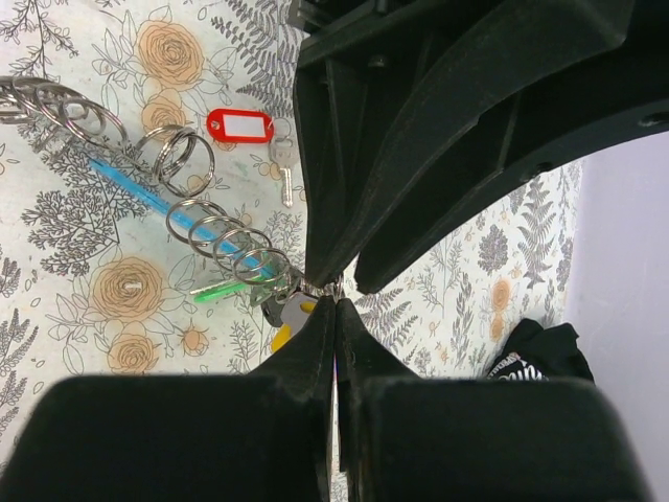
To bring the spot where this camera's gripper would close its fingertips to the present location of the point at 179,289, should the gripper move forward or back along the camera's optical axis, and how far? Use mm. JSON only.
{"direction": "forward", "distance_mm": 115}

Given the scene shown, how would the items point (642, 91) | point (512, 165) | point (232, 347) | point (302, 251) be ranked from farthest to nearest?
point (302, 251) → point (232, 347) → point (512, 165) → point (642, 91)

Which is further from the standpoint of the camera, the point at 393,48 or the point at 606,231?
the point at 606,231

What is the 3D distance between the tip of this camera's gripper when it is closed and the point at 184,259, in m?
0.153

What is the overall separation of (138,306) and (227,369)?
0.252 feet

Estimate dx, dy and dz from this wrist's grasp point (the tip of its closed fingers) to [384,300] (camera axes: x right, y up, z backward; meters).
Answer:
(0.043, -0.023, -0.227)

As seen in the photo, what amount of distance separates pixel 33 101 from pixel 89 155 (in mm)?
34

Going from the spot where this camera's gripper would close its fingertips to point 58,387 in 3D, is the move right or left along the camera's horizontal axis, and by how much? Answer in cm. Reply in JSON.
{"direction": "left", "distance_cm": 2.3}

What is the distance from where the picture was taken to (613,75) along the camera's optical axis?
0.316ft

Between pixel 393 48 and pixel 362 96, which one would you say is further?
pixel 362 96

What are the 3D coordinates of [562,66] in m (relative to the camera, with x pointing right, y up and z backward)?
(0.043, 0.036, -0.078)

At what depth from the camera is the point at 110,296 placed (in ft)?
0.787

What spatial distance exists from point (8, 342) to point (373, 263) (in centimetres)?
19.9

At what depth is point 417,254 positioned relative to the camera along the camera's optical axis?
0.490 feet

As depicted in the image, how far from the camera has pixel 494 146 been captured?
0.119 meters

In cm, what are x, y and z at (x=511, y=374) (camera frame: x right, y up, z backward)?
(19.6, -13.5, -46.1)

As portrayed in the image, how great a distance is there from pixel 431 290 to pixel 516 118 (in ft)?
1.027

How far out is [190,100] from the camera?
25.8 cm

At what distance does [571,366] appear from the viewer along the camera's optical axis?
1.713 feet

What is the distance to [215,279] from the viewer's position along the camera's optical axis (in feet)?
0.913

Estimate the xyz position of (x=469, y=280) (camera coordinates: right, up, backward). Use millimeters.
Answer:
(146, -28, -454)

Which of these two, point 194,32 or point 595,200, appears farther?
point 595,200

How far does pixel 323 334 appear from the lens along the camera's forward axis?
0.104 m

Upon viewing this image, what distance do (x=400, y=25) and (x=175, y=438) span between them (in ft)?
0.320

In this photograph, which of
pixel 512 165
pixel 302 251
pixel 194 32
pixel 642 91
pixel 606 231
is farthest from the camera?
pixel 606 231

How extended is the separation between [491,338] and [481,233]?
13.0 centimetres

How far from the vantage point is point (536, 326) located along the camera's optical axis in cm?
52.5
